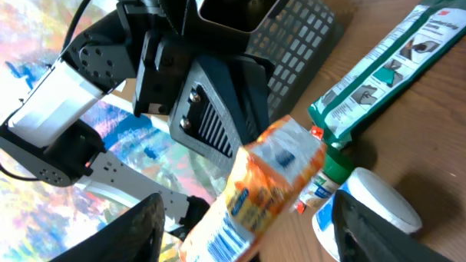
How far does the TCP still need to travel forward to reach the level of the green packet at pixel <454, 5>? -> About 316 millimeters along the axis.
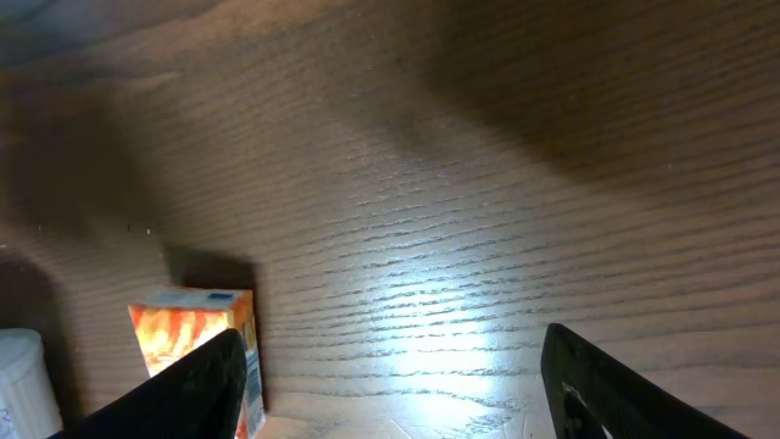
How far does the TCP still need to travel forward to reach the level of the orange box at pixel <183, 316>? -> About 64 millimeters along the axis.
